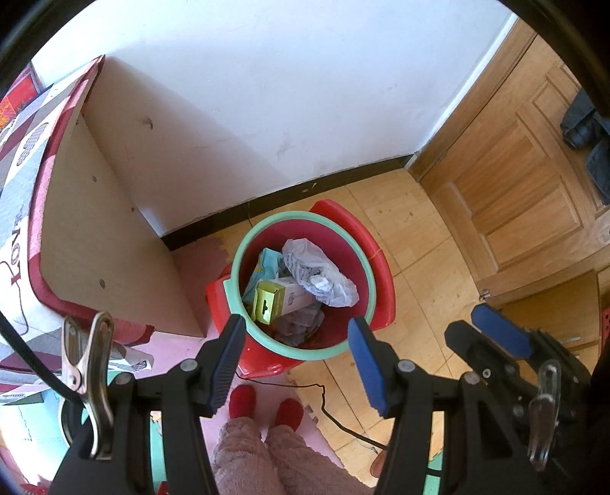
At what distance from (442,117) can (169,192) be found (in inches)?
49.52

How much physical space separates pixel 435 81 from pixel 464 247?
2.951 ft

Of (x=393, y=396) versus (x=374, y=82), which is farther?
(x=374, y=82)

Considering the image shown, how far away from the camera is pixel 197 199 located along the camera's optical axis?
67.9 centimetres

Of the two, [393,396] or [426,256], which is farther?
[426,256]

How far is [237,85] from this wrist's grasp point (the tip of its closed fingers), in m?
0.498

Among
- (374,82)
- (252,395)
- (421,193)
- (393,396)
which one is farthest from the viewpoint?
(421,193)

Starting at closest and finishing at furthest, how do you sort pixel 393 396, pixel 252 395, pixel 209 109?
1. pixel 393 396
2. pixel 209 109
3. pixel 252 395

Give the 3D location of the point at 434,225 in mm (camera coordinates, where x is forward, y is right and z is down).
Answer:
(1148, 778, -198)

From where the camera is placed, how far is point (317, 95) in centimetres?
51.4

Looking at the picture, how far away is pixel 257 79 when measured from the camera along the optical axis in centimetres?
39.5

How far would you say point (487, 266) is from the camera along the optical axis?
38.20 inches

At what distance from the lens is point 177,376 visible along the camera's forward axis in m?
0.068

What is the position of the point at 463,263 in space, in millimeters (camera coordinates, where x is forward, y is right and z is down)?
(1100, 959, 19)

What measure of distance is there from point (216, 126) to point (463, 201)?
47.56 inches

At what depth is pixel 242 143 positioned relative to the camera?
56.8 centimetres

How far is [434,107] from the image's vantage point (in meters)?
0.771

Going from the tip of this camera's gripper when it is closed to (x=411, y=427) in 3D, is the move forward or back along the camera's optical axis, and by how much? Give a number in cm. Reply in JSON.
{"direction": "back", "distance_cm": 8.2}

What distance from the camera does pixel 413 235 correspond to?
1091 mm

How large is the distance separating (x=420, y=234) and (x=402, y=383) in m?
1.215

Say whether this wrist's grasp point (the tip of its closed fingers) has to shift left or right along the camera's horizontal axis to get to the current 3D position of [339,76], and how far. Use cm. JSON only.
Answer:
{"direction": "right", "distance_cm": 11.6}

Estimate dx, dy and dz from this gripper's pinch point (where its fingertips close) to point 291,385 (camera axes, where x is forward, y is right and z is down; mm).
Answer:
(629, -16, 418)

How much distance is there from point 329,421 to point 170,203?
939mm

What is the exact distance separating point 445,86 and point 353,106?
509 mm

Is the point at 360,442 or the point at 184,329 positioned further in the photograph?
the point at 360,442

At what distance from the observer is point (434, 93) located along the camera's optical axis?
0.662 m

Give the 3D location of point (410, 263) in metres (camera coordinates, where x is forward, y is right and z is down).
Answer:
(1.029, 0.547, 0.016)
